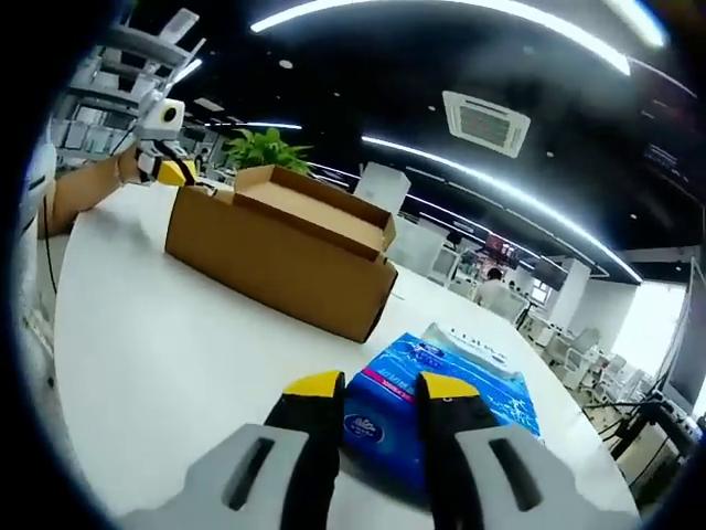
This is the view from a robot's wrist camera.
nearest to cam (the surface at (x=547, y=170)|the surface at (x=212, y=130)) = surface at (x=547, y=170)
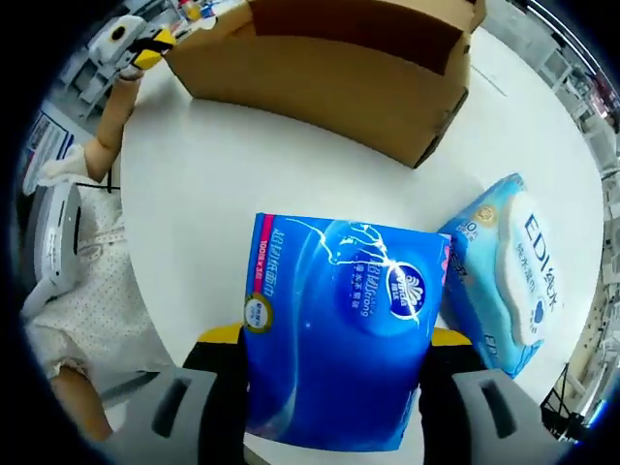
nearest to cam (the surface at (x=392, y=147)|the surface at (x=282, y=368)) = surface at (x=282, y=368)
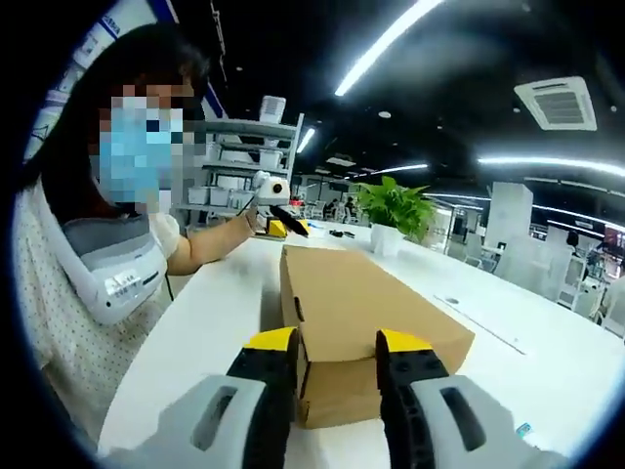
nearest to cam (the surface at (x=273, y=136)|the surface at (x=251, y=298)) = surface at (x=251, y=298)
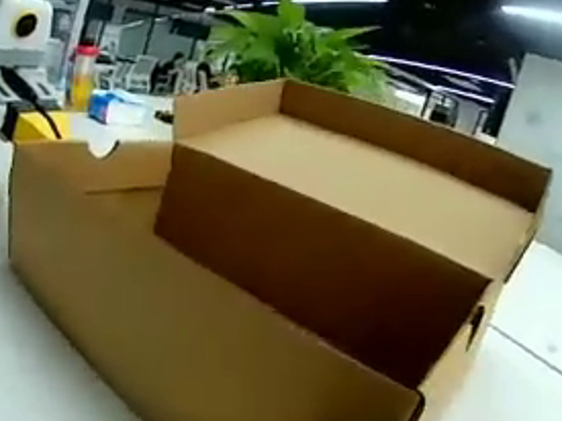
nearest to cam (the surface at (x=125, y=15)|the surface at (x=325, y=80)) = surface at (x=325, y=80)
